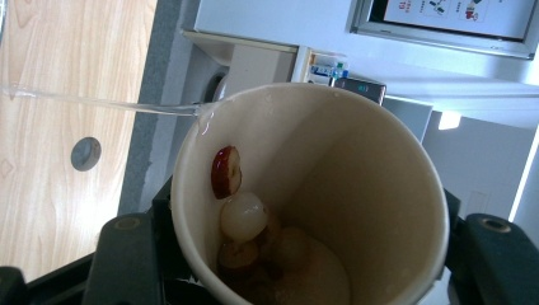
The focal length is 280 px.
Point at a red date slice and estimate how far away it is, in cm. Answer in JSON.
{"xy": [226, 172], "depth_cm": 9.6}
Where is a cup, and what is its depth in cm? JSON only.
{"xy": [356, 165], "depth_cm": 10.9}
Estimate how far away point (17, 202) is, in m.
0.309
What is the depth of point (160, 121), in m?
1.521
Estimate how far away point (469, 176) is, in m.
2.032
